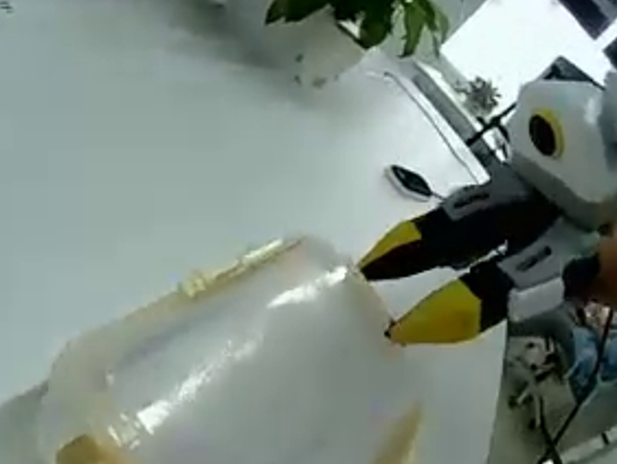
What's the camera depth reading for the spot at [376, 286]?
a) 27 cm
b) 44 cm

b

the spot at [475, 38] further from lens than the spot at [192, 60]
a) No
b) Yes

b

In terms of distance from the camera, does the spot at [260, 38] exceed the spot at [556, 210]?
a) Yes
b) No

a

